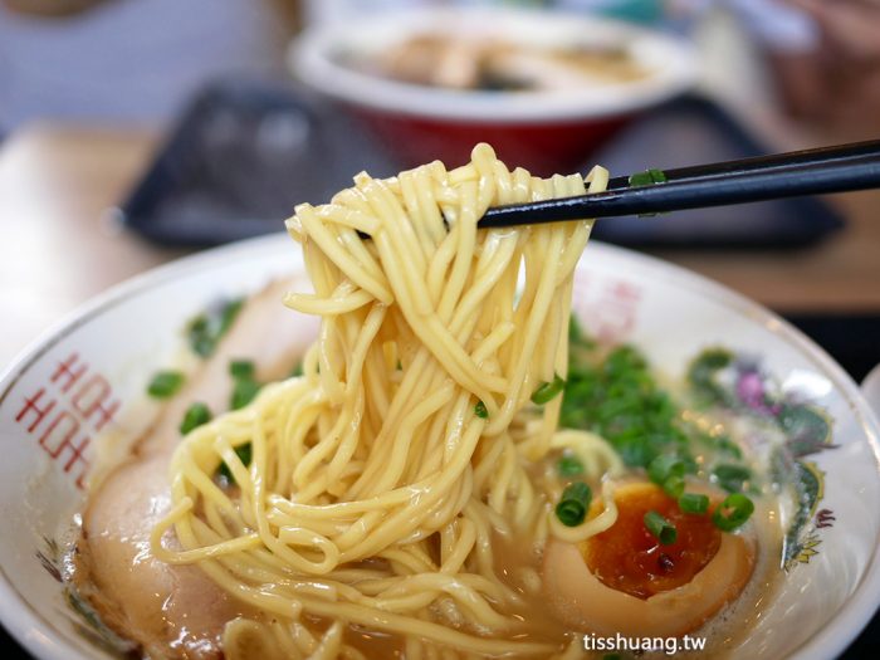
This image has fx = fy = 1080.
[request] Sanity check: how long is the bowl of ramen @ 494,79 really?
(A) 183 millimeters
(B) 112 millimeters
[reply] A
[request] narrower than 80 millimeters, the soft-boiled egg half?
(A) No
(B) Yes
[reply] B
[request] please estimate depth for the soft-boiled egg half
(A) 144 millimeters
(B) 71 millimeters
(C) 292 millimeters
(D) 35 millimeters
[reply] C
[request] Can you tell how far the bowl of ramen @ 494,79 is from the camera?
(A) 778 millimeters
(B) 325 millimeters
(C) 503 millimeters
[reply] C
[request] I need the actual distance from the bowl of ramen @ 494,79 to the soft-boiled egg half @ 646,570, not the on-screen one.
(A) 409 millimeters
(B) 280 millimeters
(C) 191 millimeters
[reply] B
